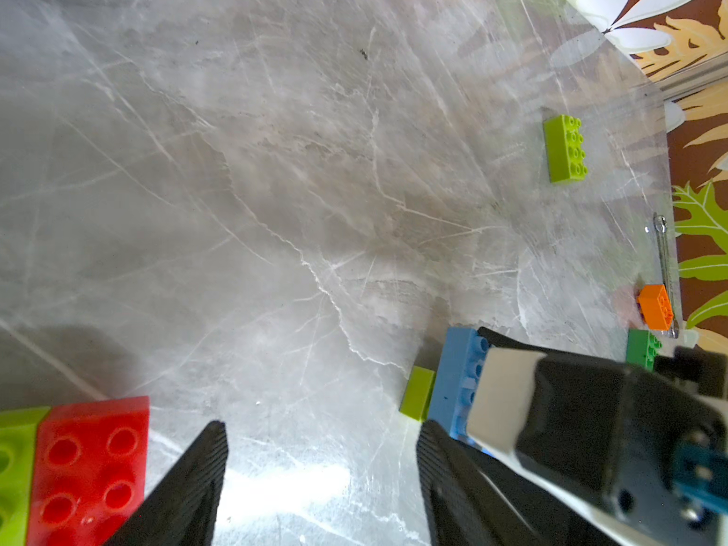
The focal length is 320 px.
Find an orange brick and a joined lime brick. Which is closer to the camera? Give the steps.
Orange brick: pixel (653, 297), depth ≈ 41.5 cm
Joined lime brick: pixel (565, 152), depth ≈ 32.9 cm
Comparison: 32.9 < 41.5
Closer: joined lime brick
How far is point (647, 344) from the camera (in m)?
0.392
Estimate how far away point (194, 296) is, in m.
0.161
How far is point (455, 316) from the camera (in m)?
0.253
